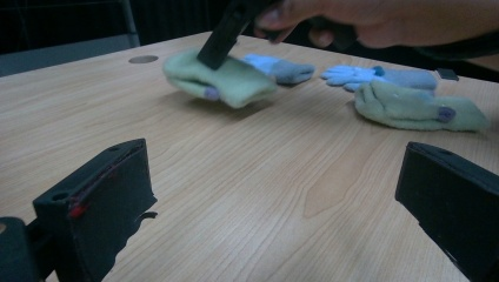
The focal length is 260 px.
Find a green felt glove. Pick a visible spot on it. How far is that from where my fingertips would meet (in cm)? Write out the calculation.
Where the fingertips would meet: pixel (271, 158), depth ≈ 11.4 cm
Green felt glove: pixel (235, 85), depth ≈ 25.4 cm
Forward = object depth - fingertip depth = 25.4 - 11.4 = 14.0 cm
Right of the fingertips ≈ -2.3 cm
Down from the fingertips ≈ -6.3 cm
Straight-line distance = √(forward² + right² + down²) = √(14.0² + (-2.3)² + (-6.3)²) = 15.5 cm
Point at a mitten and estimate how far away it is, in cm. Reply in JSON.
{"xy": [347, 75], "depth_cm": 34.9}
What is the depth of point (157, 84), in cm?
35.2
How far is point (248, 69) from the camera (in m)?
0.27
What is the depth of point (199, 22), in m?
1.44
